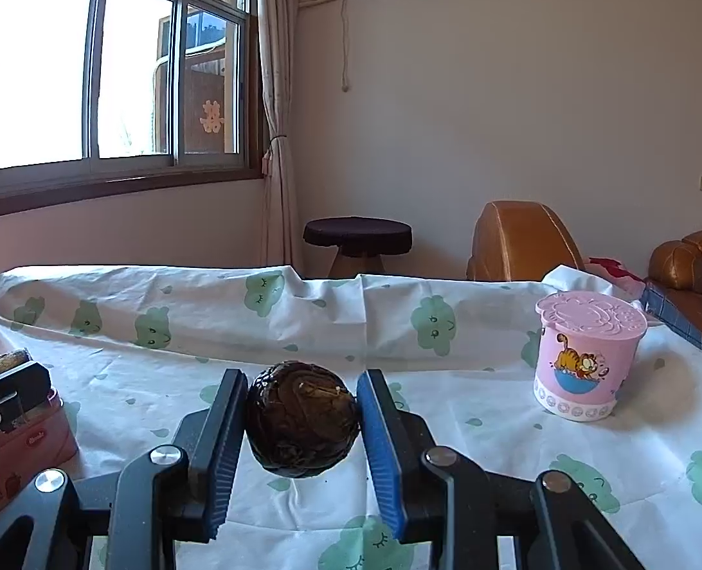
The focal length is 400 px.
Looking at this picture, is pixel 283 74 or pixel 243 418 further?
pixel 283 74

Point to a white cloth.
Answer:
[269, 337]

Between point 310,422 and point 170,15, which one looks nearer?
point 310,422

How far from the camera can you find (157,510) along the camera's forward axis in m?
0.058

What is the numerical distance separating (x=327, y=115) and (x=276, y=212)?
74.2cm

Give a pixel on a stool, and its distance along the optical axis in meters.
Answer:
[357,238], 2.003 meters

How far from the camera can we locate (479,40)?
78.60 inches

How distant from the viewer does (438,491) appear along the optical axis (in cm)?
7.4

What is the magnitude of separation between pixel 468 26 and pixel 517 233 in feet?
5.305

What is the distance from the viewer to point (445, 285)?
41.3 centimetres

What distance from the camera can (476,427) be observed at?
10.94 inches

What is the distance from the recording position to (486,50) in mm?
2003

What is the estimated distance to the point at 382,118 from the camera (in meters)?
2.323

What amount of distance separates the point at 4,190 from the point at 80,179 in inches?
13.27

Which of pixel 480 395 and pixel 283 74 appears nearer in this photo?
pixel 480 395

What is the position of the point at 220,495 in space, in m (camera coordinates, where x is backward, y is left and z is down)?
(-0.073, 0.027, 0.046)

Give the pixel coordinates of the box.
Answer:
[38,437]

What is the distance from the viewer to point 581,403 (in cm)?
27.1

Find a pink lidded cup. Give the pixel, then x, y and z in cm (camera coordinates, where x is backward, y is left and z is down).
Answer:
[584,356], at (-26.0, -18.0, 5.4)

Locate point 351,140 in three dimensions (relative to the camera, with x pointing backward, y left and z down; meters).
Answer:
(-2.413, -0.018, -0.922)

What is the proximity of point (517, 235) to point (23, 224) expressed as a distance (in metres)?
1.644
